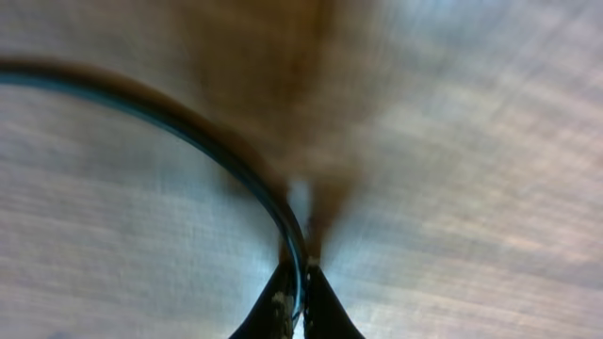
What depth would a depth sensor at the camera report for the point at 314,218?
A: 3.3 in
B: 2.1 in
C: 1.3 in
A
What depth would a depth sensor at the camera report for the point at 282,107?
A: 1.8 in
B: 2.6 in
B
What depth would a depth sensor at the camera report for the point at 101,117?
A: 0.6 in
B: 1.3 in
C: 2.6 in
C
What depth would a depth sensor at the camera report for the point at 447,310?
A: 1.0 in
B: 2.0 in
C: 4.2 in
C
